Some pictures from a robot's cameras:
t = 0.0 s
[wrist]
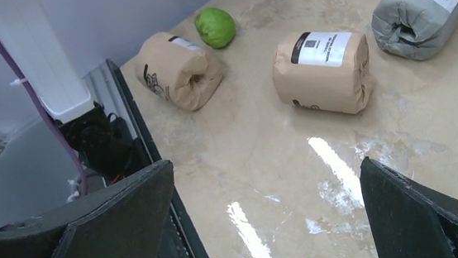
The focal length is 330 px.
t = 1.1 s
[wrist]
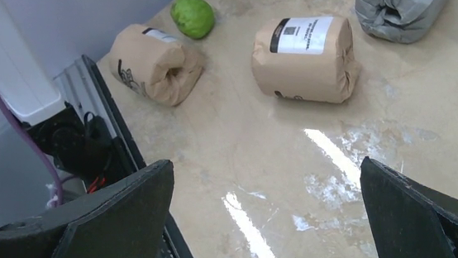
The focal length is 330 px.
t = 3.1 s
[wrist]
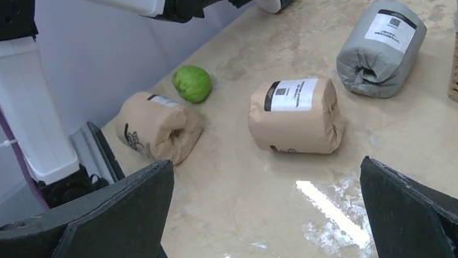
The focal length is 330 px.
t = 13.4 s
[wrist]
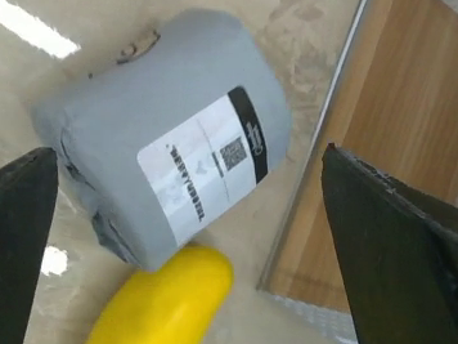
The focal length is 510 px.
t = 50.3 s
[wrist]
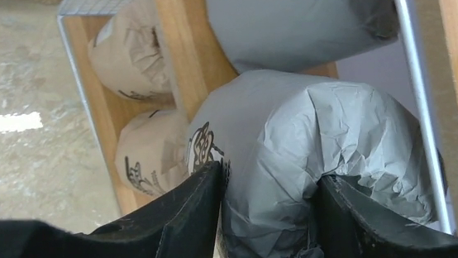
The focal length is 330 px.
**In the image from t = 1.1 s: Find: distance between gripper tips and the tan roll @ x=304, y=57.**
roughly 10.3 in

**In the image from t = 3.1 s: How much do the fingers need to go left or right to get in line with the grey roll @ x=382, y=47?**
6.3 in to the right

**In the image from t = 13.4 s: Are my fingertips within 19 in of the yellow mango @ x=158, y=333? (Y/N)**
Y

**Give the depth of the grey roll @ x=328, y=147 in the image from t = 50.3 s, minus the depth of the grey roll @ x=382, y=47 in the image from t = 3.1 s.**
-13.0 in

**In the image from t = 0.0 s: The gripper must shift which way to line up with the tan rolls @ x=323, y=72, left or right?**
right

